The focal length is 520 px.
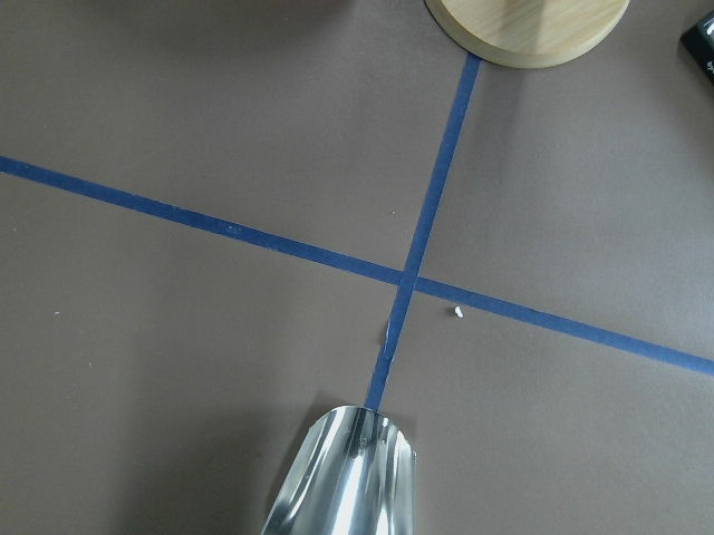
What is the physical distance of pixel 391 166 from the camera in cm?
34.3

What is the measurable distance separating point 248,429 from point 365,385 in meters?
0.082

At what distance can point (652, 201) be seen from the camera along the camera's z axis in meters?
0.351

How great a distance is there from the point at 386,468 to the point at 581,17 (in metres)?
0.319

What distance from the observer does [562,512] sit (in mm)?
347

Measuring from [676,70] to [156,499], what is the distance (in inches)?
17.80

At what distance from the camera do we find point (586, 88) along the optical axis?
0.349 metres

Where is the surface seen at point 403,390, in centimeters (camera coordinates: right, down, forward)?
(3.0, 8.3, 34.3)

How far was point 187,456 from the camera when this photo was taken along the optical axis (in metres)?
0.337

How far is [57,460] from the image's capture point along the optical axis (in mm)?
334

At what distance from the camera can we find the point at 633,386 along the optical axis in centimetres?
34.9

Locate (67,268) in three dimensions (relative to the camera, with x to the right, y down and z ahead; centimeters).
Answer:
(-18.9, 0.1, 33.5)

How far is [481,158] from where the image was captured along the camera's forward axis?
1.135 feet

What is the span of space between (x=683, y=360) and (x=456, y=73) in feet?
0.816

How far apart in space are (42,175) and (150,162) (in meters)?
0.069

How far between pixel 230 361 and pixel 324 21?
23.3 centimetres

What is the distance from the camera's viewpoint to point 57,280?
0.335 metres

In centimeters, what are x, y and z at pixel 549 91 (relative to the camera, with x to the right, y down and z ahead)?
(12.9, -11.8, 34.8)
